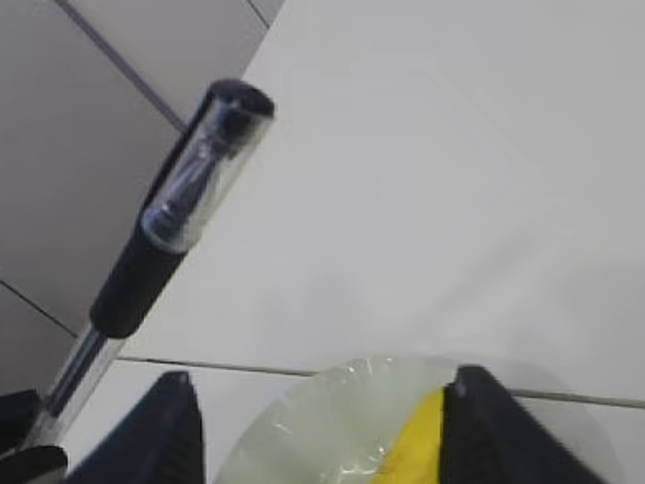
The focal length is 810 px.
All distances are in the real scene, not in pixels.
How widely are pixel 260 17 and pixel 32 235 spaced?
0.56m

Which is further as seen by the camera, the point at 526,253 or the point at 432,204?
the point at 432,204

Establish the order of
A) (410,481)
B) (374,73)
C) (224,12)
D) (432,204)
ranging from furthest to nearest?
(224,12) → (374,73) → (432,204) → (410,481)

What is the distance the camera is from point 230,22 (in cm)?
131.0

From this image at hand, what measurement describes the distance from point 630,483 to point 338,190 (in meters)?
0.40

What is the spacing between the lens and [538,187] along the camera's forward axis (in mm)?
634

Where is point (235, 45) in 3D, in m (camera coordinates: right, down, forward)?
(-0.146, -0.331, 1.355)

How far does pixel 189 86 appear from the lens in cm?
151.1

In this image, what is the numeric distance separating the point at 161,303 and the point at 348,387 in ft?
1.05

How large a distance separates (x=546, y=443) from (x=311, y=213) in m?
0.68

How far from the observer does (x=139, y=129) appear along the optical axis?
157.1 cm

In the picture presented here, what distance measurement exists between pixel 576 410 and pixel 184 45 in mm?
1087

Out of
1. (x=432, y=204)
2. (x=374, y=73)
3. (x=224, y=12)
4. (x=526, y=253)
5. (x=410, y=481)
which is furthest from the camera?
(x=224, y=12)

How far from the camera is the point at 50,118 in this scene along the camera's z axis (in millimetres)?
1441

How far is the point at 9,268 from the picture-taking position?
1.41 metres

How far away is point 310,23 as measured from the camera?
1.02m

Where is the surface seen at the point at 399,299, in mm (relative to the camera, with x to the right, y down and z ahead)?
(61, 46, 644)

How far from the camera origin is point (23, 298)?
1.43 m

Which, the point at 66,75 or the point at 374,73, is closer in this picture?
the point at 374,73

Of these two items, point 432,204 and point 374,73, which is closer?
point 432,204

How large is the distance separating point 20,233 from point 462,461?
4.663ft

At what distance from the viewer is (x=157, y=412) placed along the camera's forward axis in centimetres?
10.1

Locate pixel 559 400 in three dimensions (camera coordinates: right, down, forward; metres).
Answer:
(0.150, 0.100, 0.517)
